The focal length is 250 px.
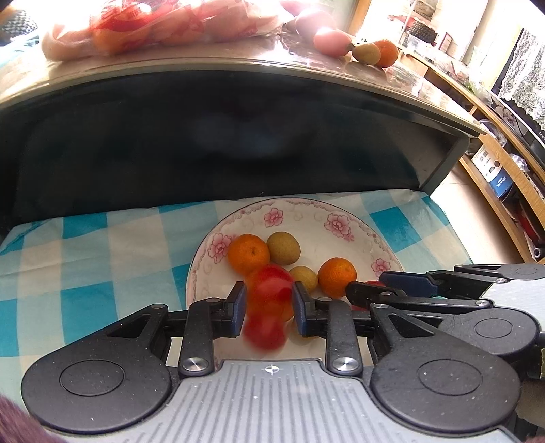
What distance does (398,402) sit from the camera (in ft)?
0.140

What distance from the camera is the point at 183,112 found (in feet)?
0.527

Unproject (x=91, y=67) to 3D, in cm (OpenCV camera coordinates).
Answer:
(-11.3, -10.1, 10.4)

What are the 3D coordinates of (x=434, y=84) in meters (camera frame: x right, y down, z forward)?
(0.932, -0.838, 1.070)

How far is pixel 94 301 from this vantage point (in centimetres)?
16.9

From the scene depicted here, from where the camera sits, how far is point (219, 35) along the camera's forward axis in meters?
0.146

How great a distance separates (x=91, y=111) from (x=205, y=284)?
15.3cm

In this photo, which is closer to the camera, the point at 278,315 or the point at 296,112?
the point at 278,315

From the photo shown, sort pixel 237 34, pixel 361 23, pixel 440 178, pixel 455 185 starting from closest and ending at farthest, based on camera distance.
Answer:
pixel 237 34
pixel 440 178
pixel 455 185
pixel 361 23

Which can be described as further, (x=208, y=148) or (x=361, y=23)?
(x=361, y=23)

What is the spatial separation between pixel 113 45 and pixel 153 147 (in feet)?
0.292

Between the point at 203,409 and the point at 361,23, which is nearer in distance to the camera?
the point at 203,409

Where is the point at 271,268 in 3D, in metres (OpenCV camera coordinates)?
(-0.001, 0.026, 0.174)

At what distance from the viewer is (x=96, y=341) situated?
6.1 centimetres

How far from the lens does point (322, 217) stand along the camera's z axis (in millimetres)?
238

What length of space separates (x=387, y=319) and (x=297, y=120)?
0.543ft

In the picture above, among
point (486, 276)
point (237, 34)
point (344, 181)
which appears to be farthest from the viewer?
point (344, 181)

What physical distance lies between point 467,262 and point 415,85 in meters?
0.231

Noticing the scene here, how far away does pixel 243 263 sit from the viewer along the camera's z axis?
0.191 m

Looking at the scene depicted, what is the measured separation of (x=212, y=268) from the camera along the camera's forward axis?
19.1 cm

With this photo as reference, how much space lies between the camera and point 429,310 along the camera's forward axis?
10.8 centimetres

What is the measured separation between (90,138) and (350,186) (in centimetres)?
27.1

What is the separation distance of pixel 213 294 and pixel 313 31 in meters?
0.263
